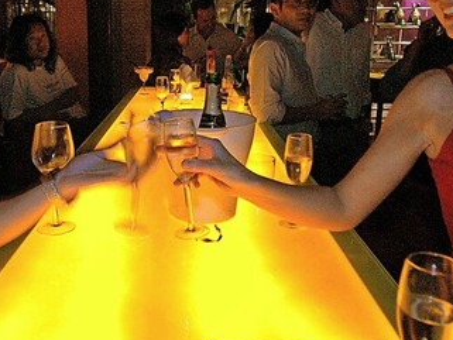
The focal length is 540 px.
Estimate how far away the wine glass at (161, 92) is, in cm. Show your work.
Endpoints: (162, 75), (162, 110)
Real size ≈ 23.4 cm
Size in the image = 110 − 75 = 35 px
Distance from the camera = focal length × real size / size in the image = 540 × 23.4 / 35 = 361.0 cm
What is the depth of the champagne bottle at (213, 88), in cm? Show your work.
Endpoints: (212, 48), (205, 129)
Real size ≈ 23.6 cm
Size in the image = √((212 − 205)² + (129 − 48)²) = 81 px
Distance from the camera = focal length × real size / size in the image = 540 × 23.6 / 81 = 157.3 cm
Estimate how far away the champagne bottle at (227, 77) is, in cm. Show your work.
Endpoints: (228, 54), (226, 106)
Real size ≈ 37.4 cm
Size in the image = √((228 − 226)² + (106 − 54)²) = 52 px
Distance from the camera = focal length × real size / size in the image = 540 × 37.4 / 52 = 388.4 cm
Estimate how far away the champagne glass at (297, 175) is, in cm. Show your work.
Endpoints: (297, 132), (297, 227)
Real size ≈ 28.9 cm
Size in the image = 227 − 132 = 95 px
Distance from the camera = focal length × real size / size in the image = 540 × 28.9 / 95 = 164.3 cm
